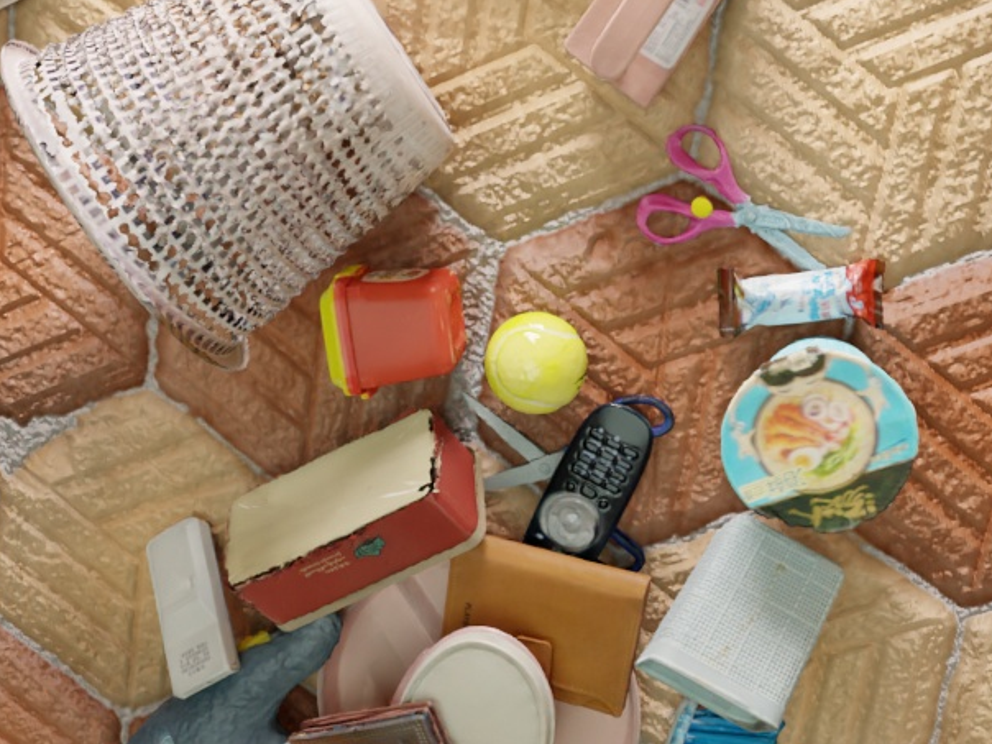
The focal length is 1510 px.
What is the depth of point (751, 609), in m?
0.909
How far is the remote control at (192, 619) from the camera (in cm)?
103.5
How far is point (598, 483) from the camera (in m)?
0.973
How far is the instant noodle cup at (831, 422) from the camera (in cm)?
90.9
